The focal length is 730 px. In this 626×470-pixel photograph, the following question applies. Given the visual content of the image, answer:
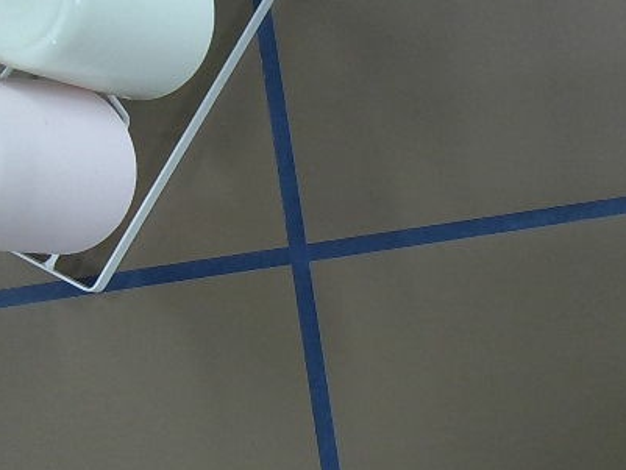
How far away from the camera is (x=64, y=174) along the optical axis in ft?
0.914

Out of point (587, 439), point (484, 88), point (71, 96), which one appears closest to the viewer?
point (71, 96)

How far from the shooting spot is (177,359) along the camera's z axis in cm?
39.7

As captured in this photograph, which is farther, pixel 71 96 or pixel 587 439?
pixel 587 439

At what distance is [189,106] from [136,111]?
3.0cm

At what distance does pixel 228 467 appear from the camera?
1.276ft

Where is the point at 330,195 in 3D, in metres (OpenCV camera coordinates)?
(0.010, -0.022, 0.407)

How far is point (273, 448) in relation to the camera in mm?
389

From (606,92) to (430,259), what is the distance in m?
0.140

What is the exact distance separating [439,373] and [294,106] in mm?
170

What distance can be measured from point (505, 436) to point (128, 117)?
268 mm

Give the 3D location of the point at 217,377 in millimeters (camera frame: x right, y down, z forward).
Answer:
(-52, 77, 395)

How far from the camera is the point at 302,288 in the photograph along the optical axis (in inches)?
15.77

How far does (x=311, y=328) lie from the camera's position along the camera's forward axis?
15.65 inches

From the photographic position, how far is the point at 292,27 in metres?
0.420

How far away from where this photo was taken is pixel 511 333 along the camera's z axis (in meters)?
0.394

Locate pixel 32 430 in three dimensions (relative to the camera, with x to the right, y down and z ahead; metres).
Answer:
(-0.151, 0.105, 0.395)

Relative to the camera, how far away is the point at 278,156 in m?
0.411

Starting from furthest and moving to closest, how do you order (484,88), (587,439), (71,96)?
(484,88), (587,439), (71,96)

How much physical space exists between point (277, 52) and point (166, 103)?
0.226 ft

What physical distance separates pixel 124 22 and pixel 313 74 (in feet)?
0.507

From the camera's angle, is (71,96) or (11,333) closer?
(71,96)
